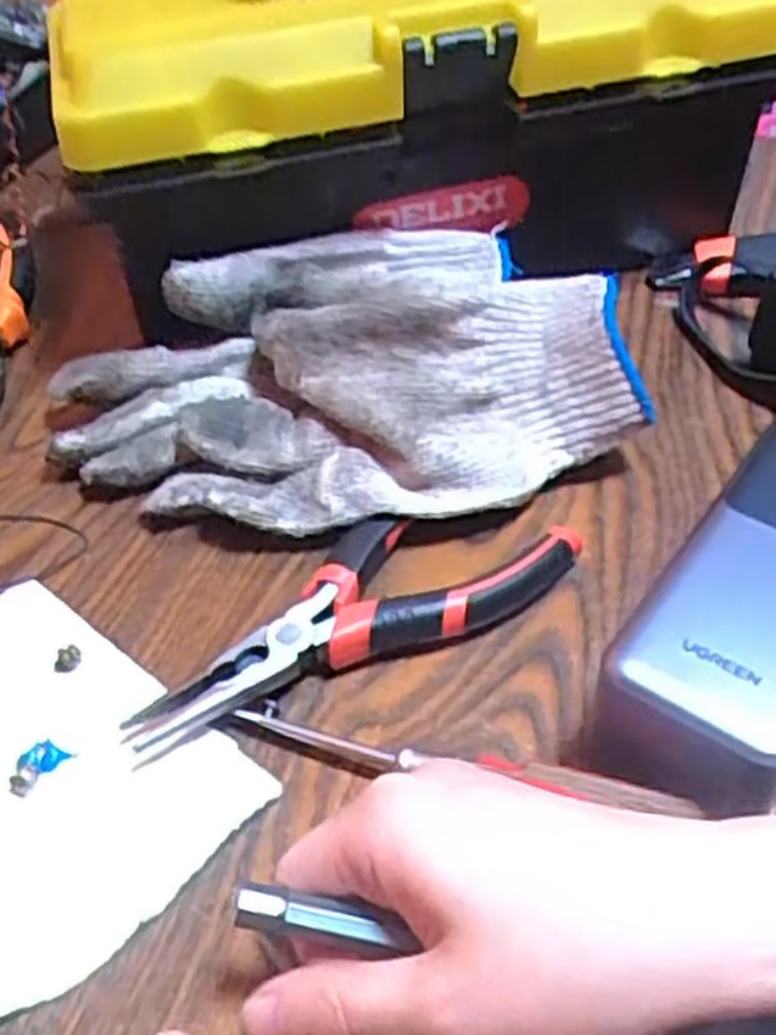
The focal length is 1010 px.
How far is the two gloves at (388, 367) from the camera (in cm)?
38.7
